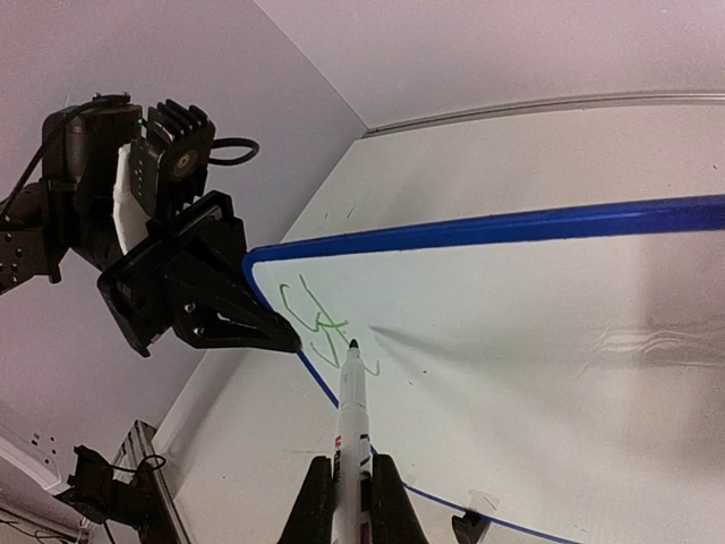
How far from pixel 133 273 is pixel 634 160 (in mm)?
437

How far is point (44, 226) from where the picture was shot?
0.694ft

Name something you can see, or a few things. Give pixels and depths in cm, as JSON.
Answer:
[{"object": "white marker", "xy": [350, 431], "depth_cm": 10.2}]

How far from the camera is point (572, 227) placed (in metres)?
0.073

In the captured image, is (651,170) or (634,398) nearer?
(634,398)

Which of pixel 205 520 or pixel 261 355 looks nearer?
pixel 205 520

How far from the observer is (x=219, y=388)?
1.810ft

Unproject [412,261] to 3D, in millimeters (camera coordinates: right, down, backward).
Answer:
(17, -3, -110)

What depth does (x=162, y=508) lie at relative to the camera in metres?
0.435

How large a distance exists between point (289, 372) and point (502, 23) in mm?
536

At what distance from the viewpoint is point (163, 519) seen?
1.369 feet

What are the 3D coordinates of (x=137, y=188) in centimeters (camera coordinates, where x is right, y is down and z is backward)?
(-10.2, -4.0, -16.2)

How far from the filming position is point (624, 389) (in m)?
0.090

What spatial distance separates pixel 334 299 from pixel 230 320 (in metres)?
0.097

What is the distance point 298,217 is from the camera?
0.726 m

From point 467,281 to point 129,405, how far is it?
0.702 meters

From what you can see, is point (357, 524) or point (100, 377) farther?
point (100, 377)

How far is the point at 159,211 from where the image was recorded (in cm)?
16.8
